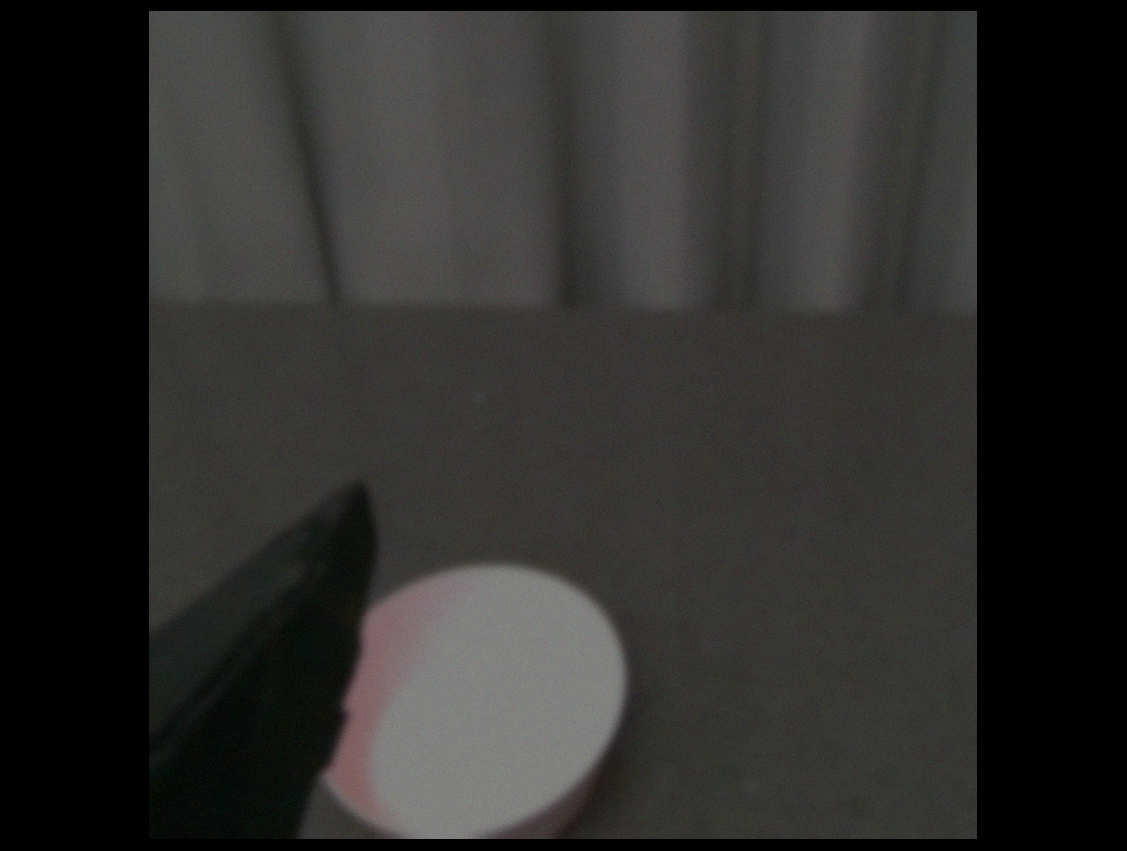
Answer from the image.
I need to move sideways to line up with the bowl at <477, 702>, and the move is 9 centimeters left.
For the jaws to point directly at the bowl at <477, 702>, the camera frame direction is down.
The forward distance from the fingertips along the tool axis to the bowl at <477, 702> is 19 centimeters.
